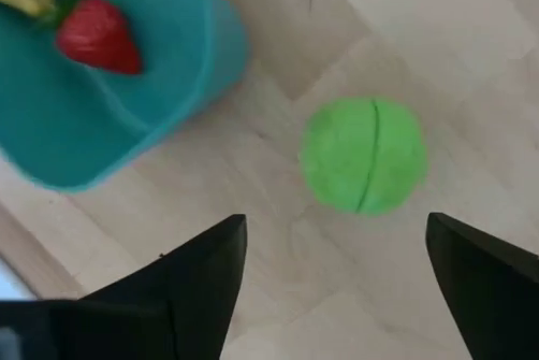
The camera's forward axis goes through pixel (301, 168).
[request] Starting at the gripper's fingertips, how far do you go along each camera axis (x right, y down, z forward) to get to the green ball? Answer in cm as x, y, z.
[reply] [1.2, -2.3, 1.5]
